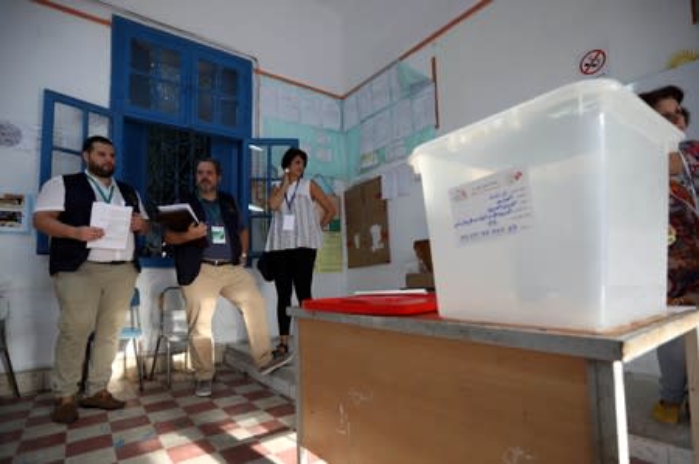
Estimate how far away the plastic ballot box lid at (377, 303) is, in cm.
74.3
